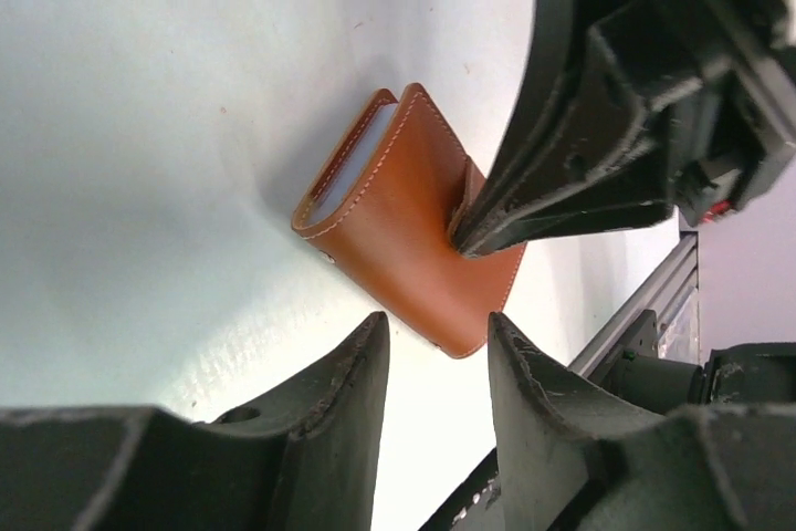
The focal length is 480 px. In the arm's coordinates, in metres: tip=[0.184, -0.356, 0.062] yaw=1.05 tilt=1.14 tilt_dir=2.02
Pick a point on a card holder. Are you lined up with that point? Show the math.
Card holder: at (399, 181)
Going straight down, the gripper lands at: (329, 310)
Error right in the image ≈ 0.008 m
Error up in the image ≈ 0.047 m
Image right, in the arm's axes = (cos(yaw), sin(yaw)) = (cos(1.05), sin(1.05)) = (0.498, 0.867)
Image up, in the arm's axes = (-sin(yaw), cos(yaw)) = (-0.867, 0.498)
Move = error right × image right + error up × image up = 0.008 × (0.498, 0.867) + 0.047 × (-0.867, 0.498) = (-0.037, 0.030) m
Goal = tip + move = (0.184, -0.356) + (-0.037, 0.030) = (0.147, -0.326) m
Length of the move = √((-0.037)² + 0.030²) = 0.048 m
Lined up (within 0.02 m)? 0.048 ≥ 0.02, so no
